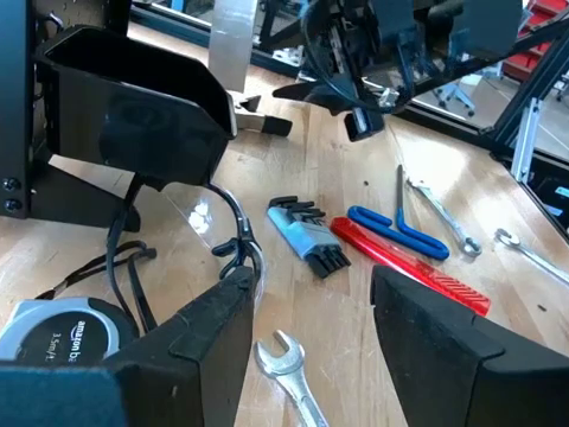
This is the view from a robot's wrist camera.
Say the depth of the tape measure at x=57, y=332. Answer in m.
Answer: The camera is 0.162 metres from the tape measure at x=57, y=332.
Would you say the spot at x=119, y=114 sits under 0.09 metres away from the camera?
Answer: no
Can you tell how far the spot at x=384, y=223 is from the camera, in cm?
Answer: Estimated at 37.5 centimetres.
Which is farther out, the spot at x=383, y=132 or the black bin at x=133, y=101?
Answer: I'd go with the spot at x=383, y=132.
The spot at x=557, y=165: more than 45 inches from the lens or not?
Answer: no
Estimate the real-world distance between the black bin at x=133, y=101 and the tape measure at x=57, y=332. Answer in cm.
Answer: ~11.9 centimetres
